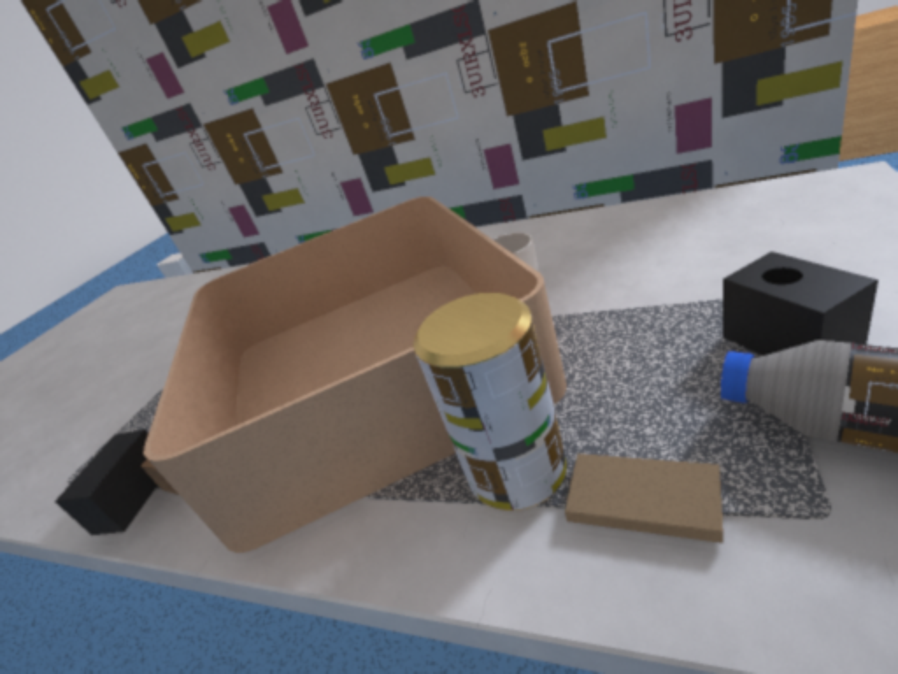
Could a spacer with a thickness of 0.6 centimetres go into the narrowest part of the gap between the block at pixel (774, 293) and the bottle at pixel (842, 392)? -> yes
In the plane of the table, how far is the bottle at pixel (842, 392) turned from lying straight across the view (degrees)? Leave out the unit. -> 35
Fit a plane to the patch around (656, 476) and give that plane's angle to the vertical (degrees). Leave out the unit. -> 90
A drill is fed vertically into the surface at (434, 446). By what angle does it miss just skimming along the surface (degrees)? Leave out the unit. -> 0
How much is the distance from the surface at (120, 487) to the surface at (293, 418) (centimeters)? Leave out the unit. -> 20.4
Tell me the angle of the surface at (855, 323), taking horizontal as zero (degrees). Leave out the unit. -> 90
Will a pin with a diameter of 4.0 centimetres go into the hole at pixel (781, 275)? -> no
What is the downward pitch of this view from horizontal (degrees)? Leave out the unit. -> 31
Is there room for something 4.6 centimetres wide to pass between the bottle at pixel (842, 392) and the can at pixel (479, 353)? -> yes
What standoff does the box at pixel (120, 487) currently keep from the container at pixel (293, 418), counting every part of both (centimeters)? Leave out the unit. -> 5.5
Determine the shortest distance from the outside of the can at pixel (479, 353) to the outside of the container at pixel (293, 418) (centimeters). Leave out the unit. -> 0.8
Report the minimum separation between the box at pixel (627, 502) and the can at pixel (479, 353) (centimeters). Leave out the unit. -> 0.6
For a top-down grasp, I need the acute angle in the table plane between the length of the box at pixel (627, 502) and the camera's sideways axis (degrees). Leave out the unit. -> 21
